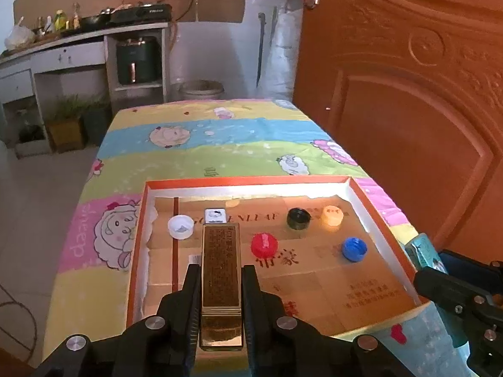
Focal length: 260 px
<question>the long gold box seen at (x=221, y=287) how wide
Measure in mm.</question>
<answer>about 17 millimetres</answer>
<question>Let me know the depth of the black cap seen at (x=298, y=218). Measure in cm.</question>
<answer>about 32.0 centimetres</answer>
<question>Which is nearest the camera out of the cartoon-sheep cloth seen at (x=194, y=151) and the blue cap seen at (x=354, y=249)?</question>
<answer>the blue cap</answer>
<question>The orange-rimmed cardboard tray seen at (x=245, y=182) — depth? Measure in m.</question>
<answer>about 0.353 metres</answer>
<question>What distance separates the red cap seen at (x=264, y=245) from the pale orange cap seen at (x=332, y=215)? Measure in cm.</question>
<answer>about 11.4 centimetres</answer>
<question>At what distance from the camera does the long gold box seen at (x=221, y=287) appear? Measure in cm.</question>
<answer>about 10.8 centimetres</answer>
